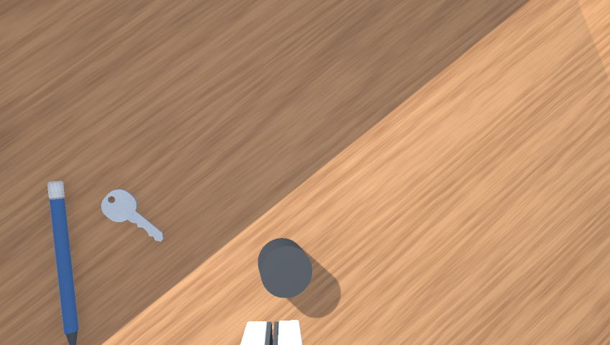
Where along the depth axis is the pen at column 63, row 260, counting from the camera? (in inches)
8 in
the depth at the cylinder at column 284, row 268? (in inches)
9 in
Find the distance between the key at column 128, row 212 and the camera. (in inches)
9 in
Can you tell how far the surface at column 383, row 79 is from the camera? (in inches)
10 in
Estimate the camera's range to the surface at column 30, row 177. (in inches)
9 in
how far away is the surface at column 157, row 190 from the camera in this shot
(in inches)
9 in
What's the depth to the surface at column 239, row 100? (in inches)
9 in
